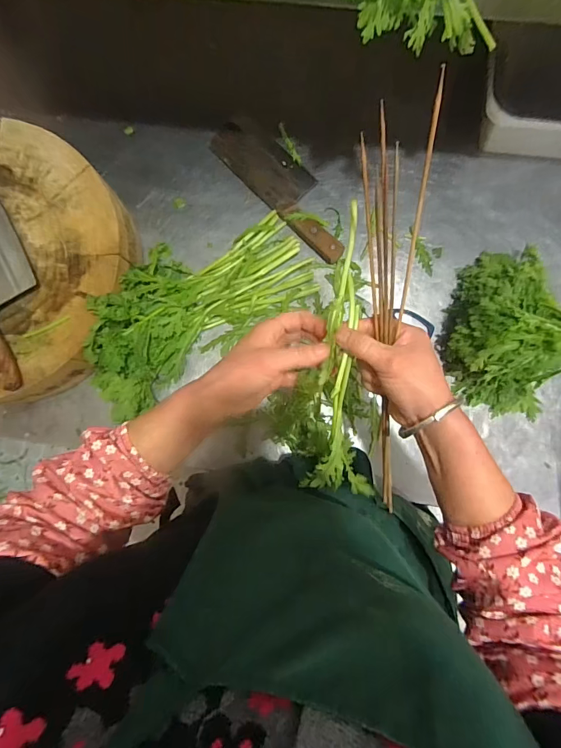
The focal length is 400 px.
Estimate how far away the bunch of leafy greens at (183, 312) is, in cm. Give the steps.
Opposite edges: (93, 378), (299, 241)
Real span ≈ 36.6 cm
Apparent span = √((299 − 93)² + (378 − 241)²) = 247 px
Depth = focal length × real span / apparent span = 400 × 36.6 / 247 = 59.3 cm
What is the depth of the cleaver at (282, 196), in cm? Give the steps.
Opposite edges: (221, 128), (343, 251)
Real span ≈ 27.7 cm
Apparent span = √((343 − 221)² + (251 − 128)²) = 173 px
Depth = focal length × real span / apparent span = 400 × 27.7 / 173 = 64.0 cm
